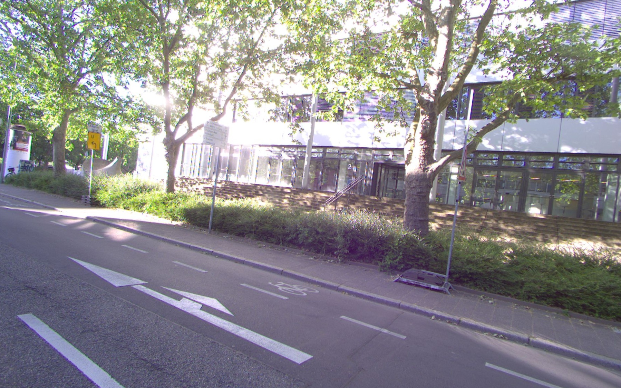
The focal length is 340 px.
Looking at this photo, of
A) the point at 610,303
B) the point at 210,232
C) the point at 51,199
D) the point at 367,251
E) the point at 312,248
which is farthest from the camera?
the point at 51,199

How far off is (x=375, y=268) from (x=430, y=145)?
3.28m

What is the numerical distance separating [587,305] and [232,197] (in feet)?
57.3

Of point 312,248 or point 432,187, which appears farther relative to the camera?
point 312,248

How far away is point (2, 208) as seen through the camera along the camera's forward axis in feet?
38.4

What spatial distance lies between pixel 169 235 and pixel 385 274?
6500 millimetres

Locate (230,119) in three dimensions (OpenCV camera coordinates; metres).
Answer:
(-6.96, -6.23, 29.85)

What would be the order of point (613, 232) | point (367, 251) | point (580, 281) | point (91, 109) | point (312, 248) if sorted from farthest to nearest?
point (91, 109) → point (613, 232) → point (312, 248) → point (367, 251) → point (580, 281)

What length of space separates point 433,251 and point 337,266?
90.5 inches

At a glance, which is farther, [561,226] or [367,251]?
[561,226]

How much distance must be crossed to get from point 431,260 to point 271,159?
20.8 metres

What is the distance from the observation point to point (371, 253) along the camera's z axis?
869 cm

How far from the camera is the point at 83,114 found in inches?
928

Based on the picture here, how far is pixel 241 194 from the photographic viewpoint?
67.8 ft

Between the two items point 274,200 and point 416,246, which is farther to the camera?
point 274,200

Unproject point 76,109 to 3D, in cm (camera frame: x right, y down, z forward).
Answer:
(-1367, -471, 2006)

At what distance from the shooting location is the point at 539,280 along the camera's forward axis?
6.77m

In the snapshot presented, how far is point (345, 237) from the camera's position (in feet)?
29.8

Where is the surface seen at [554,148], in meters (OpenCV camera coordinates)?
(12.37, -2.21, 17.30)

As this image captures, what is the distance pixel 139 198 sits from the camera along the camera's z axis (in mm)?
13895

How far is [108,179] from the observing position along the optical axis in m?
18.0

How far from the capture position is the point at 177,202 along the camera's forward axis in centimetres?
1315

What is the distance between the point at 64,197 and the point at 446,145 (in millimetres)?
20787
